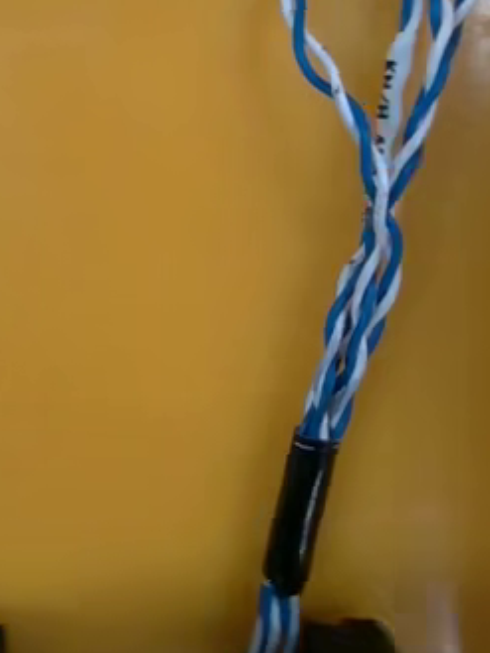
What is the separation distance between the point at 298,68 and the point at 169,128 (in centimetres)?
1.6

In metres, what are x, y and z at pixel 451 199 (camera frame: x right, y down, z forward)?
(0.024, -0.015, 0.092)

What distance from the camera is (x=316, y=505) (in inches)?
3.71

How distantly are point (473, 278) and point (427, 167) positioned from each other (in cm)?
1.4

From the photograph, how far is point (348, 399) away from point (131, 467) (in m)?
0.027

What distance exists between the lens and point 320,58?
86 millimetres

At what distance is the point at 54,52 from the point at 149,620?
71 mm

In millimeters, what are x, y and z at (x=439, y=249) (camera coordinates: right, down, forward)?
(22, -9, 94)

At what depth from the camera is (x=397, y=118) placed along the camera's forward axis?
0.282ft

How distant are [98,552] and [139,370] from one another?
0.025m

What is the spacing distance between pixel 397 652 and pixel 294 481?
1.28 inches

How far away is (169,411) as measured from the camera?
9.5 cm

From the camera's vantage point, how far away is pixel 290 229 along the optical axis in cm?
9.1

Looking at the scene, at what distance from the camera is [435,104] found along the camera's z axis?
0.086m

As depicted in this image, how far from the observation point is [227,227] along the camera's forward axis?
0.090m

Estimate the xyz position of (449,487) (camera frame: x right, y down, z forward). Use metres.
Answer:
(0.025, 0.020, 0.103)

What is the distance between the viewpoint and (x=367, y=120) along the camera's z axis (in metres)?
0.087

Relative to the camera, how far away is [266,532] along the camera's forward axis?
101 millimetres
